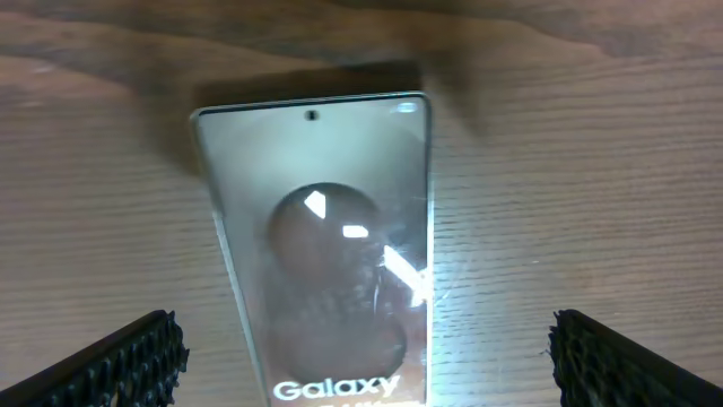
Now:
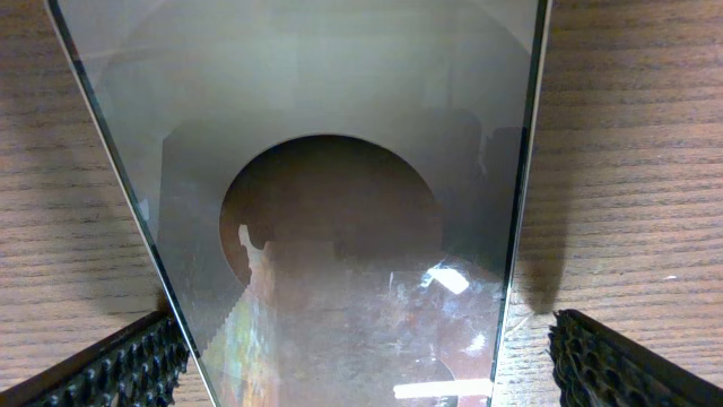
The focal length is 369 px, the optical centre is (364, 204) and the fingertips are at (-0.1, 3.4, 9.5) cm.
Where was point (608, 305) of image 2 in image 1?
[499, 281]
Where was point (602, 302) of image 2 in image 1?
[495, 279]
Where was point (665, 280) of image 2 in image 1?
[532, 264]
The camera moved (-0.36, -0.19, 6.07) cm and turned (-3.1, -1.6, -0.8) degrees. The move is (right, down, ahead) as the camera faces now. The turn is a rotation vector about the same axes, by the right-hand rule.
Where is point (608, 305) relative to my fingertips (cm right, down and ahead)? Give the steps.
Match in image 1: (499, 281)
Lens distortion: small
With the camera's turn undone = (499, 281) rotated by (3.1, 1.6, 0.8) degrees = (508, 263)
Parallax in x = 508 - 608 = -100 px
Pixels from centre = 508 - 364 = 144 px
Depth = (focal length * move right - pixels from centre * move ahead) / parallax = (369 * (-0.36) - 144 * 6.07) / (-100) = (-132.84 - 874.08) / (-100) = -1006.92 / (-100) = 10.1 cm
Right of the camera = (x - centre x) * depth / focal length = (608 - 364) * 10.1 / 369 = 6.7 cm
Down from the camera = (y - centre y) * depth / focal length = (305 - 204) * 10.1 / 369 = 2.8 cm
From the fingertips = (right, down, depth) - fingertips = (6.7, 2.8, 10.1) - (-0.1, 3.4, 9.5) = (6.8, -0.6, 0.6) cm
Between the fingers? no
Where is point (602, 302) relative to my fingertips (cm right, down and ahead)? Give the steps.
Match in image 1: (495, 279)
Lens distortion: small
With the camera's turn undone = (495, 279) rotated by (3.1, 1.6, 0.8) degrees = (504, 261)
Parallax in x = 504 - 602 = -98 px
Pixels from centre = 504 - 364 = 140 px
Depth = (focal length * move right - pixels from centre * move ahead) / parallax = (369 * (-0.36) - 140 * 6.07) / (-98) = (-132.84 - 849.8) / (-98) = -982.64 / (-98) = 10.0 cm
Right of the camera = (x - centre x) * depth / focal length = (602 - 364) * 10.0 / 369 = 6.4 cm
Down from the camera = (y - centre y) * depth / focal length = (302 - 204) * 10.0 / 369 = 2.7 cm
From the fingertips = (right, down, depth) - fingertips = (6.4, 2.7, 10.0) - (-0.1, 3.4, 9.5) = (6.5, -0.7, 0.5) cm
Between the fingers? no
